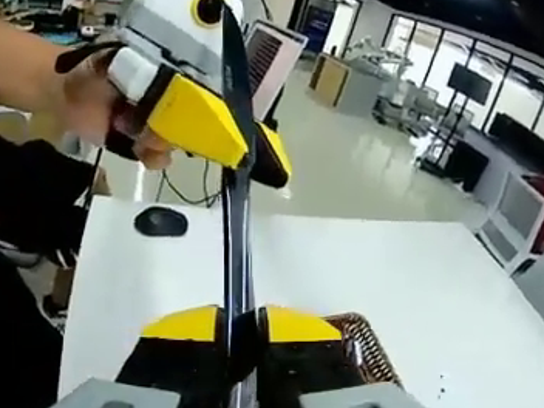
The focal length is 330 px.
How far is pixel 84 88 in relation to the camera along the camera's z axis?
0.200m

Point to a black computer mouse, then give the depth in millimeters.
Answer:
(161, 220), 583 millimeters

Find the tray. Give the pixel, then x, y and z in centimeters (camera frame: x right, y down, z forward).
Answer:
(373,353), at (16.8, 24.7, 47.7)

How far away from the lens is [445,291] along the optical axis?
0.723m

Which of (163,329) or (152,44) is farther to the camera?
(152,44)

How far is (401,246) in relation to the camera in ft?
2.731

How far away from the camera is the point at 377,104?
5.663m

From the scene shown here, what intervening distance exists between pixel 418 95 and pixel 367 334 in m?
6.291

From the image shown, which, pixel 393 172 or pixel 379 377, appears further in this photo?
pixel 393 172

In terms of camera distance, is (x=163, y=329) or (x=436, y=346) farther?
(x=436, y=346)

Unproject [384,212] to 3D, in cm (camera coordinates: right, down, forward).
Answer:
(105.1, 9.9, 293.9)

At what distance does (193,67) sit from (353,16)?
706.9 centimetres

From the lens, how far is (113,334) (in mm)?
391

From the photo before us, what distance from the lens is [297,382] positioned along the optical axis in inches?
2.77

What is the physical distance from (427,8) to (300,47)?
6.730m

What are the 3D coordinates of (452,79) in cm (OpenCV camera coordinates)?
(250.0, -157.9, 371.5)

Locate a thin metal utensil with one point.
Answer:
(235,241)

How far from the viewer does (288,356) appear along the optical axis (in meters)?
0.081

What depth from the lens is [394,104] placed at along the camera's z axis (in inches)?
228.42

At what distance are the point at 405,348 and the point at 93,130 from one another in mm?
606
